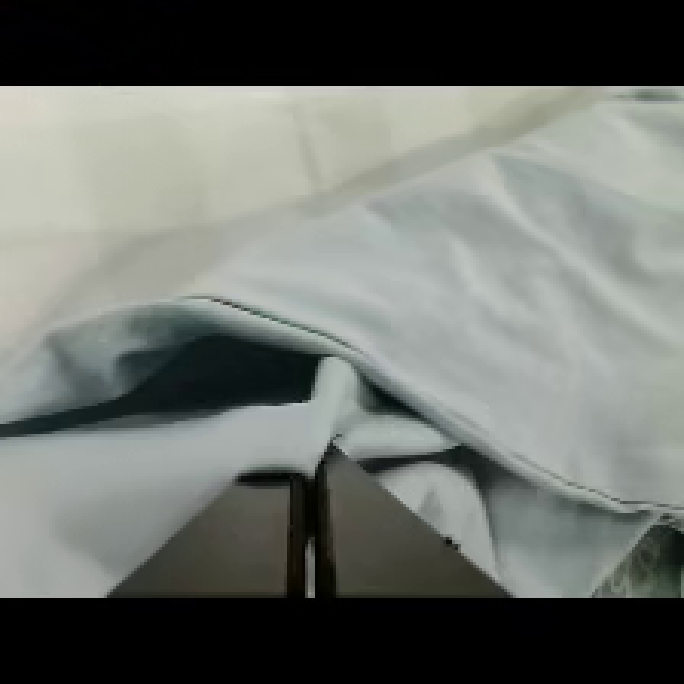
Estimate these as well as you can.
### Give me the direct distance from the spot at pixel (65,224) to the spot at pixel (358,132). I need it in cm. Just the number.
11.3

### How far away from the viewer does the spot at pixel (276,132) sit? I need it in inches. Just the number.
10.4

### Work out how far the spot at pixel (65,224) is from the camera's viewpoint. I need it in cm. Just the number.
23.3

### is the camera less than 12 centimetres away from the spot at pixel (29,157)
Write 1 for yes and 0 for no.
0

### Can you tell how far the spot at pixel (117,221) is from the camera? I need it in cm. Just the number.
23.9

